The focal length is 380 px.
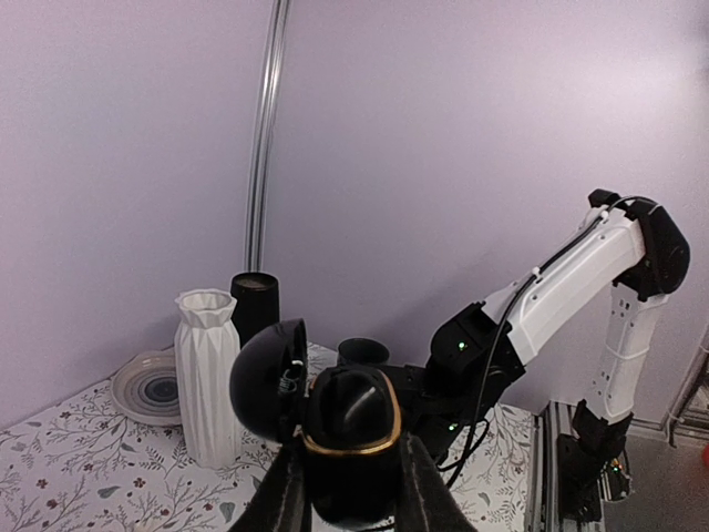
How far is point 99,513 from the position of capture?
314 millimetres

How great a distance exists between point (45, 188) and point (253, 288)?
13.62 inches

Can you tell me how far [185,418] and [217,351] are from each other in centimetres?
11.9

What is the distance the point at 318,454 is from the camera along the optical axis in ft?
0.24

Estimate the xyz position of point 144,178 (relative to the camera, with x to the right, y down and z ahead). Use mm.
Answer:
(-353, -140, 570)

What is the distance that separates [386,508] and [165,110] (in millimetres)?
679

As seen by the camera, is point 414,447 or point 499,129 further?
point 499,129

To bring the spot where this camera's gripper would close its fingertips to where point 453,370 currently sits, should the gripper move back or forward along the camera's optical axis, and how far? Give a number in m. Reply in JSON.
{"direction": "forward", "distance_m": 0.219}

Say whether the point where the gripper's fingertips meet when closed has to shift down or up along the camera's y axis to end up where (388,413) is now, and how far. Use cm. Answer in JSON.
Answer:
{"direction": "up", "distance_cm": 1.9}

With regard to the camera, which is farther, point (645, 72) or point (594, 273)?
point (645, 72)

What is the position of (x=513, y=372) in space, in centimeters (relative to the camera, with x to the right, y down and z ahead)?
(14.5, 10.0, 30.8)

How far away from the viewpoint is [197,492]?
39.3 cm

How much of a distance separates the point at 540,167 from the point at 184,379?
2.106 feet

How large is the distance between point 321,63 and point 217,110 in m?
0.24

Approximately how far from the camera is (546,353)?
0.66 m

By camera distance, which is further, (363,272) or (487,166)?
(363,272)

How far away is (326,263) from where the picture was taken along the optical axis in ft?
2.71

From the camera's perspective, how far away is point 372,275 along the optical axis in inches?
30.87

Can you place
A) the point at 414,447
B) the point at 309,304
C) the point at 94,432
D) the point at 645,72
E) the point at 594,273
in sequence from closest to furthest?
the point at 414,447 < the point at 594,273 < the point at 94,432 < the point at 645,72 < the point at 309,304

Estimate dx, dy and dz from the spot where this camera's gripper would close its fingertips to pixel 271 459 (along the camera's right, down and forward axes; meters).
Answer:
(-0.112, 0.229, 0.383)

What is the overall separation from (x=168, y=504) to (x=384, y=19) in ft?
2.91

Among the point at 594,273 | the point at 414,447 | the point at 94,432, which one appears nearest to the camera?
the point at 414,447

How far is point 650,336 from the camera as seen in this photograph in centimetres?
35.5

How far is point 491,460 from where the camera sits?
0.51 m

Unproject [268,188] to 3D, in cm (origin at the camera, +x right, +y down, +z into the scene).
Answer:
(-19.1, -16.6, 85.1)

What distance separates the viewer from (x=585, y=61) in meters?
0.52

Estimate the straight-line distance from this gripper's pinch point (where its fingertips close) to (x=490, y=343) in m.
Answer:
0.24
